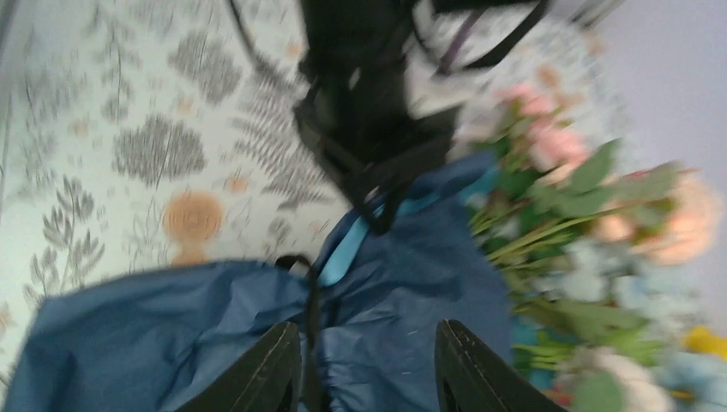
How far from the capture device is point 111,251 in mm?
242

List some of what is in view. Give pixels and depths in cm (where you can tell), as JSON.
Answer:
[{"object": "blue paper", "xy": [411, 292], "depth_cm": 25.2}, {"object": "flowers", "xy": [591, 197], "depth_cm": 30.6}, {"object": "thin black cord", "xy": [310, 300]}]

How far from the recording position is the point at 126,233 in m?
0.249

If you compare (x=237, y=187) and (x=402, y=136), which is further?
(x=237, y=187)

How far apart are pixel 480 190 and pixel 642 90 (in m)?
0.387

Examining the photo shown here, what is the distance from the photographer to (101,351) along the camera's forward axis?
0.169 meters

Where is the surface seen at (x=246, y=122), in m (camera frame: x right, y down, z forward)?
(-0.101, -0.074, 0.311)

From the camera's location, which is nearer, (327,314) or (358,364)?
(358,364)

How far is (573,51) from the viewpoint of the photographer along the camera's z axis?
1.814 feet

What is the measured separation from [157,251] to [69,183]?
0.074 metres

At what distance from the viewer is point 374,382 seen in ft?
0.737

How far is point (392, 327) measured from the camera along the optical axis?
24.1cm

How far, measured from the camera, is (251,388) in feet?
0.203

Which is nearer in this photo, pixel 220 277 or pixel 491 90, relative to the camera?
pixel 220 277

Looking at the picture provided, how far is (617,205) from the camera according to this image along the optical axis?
11.78 inches

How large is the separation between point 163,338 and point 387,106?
0.173 m

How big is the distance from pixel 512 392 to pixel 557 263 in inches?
10.59

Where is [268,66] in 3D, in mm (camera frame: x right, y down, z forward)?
(-89, -132, 339)
